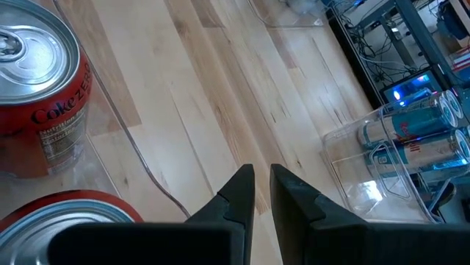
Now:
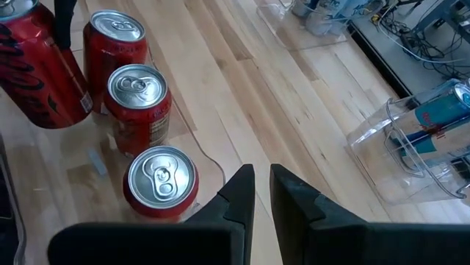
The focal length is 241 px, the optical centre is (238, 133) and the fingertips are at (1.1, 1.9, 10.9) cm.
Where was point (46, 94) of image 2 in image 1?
out of view
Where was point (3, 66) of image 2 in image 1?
out of view
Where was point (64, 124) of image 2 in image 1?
out of view
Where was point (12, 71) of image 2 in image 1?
out of view
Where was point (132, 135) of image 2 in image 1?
[2, 150]
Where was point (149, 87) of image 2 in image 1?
[33, 49]
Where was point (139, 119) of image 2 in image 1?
[11, 126]
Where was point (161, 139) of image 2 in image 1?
[74, 146]
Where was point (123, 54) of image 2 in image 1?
out of view
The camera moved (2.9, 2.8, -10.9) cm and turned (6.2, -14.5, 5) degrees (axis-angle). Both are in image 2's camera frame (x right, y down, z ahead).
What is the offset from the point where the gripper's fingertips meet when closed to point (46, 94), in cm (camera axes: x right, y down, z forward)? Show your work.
In image 1: out of view, so can't triangulate
Estimated depth: about 22.7 cm
Right of the camera: about -18.3 cm
Down from the camera: about -3.7 cm
Offset = (right, down, depth) - fingertips = (-18.3, -3.7, 22.7) - (1.1, 1.9, 10.9) = (-19.4, -5.6, 11.8) cm
Is that point where the fingertips would close? no
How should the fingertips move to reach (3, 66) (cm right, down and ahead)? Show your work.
In image 1: out of view, so can't triangulate
Estimated depth: about 19.7 cm
Right of the camera: about -19.5 cm
Down from the camera: about -5.5 cm
Offset = (right, down, depth) - fingertips = (-19.5, -5.5, 19.7) - (1.1, 1.9, 10.9) = (-20.6, -7.4, 8.8) cm
Is that point where the fingertips would close? no
